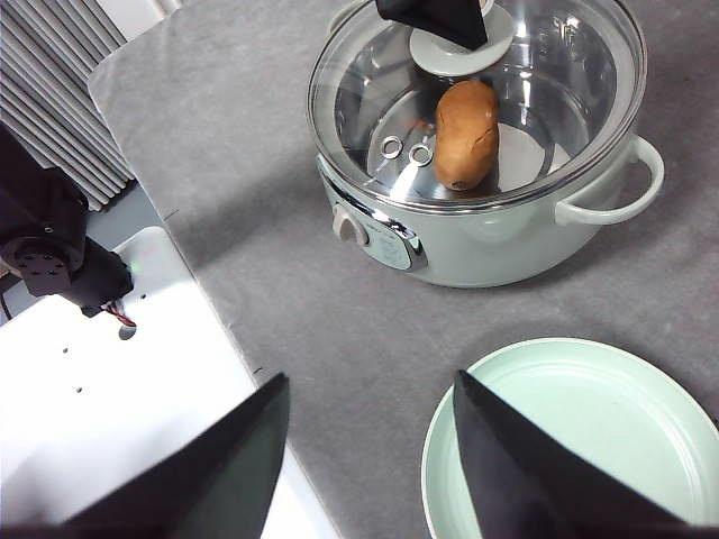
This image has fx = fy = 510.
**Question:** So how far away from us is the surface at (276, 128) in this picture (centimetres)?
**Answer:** 59.0 centimetres

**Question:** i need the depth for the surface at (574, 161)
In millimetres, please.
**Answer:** 321 millimetres

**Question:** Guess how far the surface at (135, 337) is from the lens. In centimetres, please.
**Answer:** 50.5 centimetres

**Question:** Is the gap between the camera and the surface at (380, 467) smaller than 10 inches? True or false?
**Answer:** false

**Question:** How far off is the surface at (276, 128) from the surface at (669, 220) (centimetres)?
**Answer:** 41.1 centimetres

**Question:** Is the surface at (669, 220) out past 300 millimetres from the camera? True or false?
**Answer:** true

